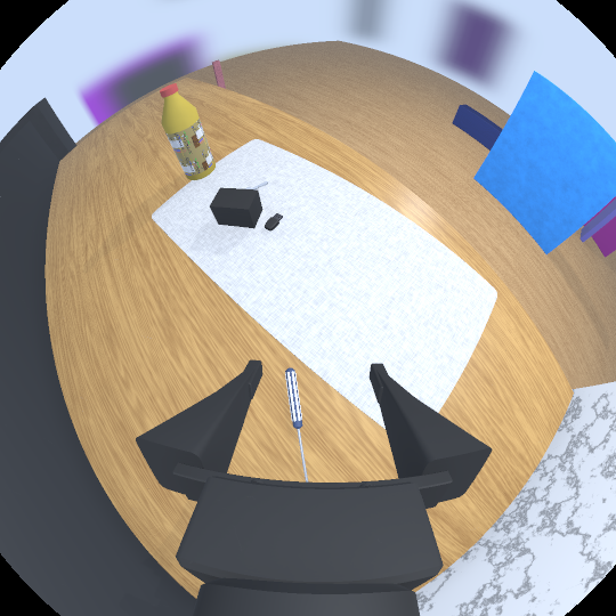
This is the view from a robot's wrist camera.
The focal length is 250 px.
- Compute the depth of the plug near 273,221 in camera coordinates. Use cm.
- 36 centimetres
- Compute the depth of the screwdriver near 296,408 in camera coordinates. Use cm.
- 27 centimetres
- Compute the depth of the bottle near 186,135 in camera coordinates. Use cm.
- 31 centimetres
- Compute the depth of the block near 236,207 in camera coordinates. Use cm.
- 33 centimetres
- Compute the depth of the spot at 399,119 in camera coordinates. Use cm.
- 156 centimetres
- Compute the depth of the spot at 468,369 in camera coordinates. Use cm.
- 29 centimetres
